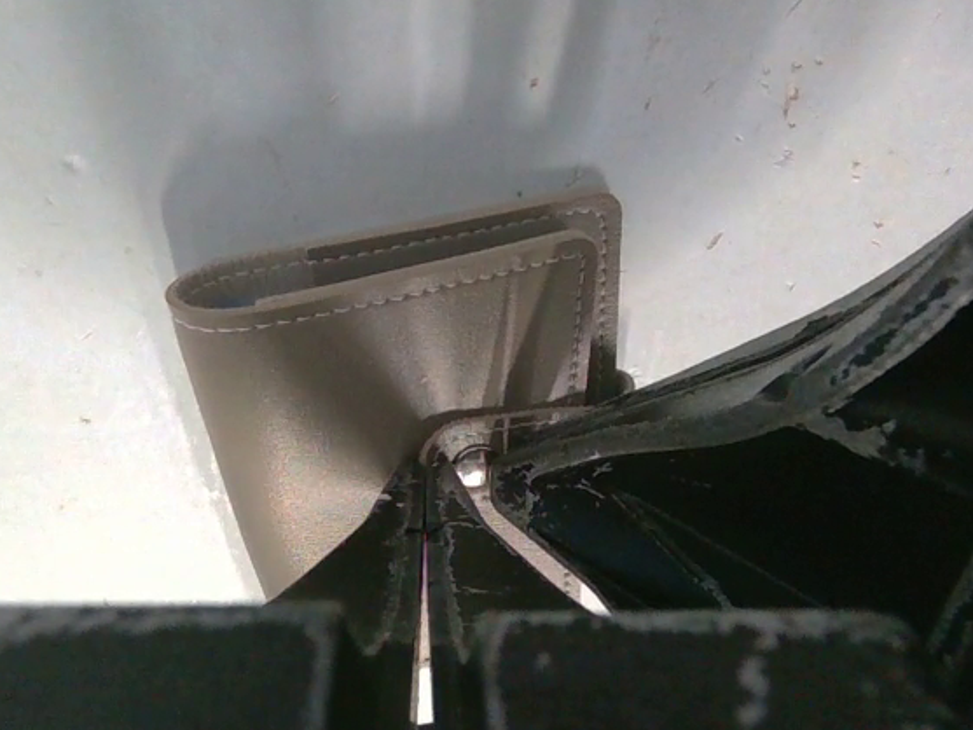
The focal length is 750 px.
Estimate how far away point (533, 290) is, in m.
0.134
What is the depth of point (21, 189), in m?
0.107
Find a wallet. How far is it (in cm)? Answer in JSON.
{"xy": [362, 337], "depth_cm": 12.7}
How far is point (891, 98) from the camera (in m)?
0.133
